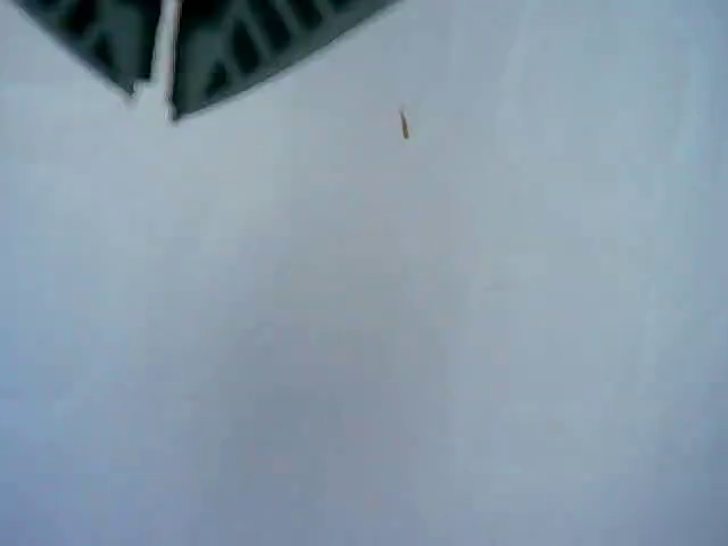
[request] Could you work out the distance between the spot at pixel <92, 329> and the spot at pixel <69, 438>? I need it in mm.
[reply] Roughly 36 mm.
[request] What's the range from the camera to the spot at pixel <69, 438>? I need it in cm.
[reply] About 16.0 cm from the camera.
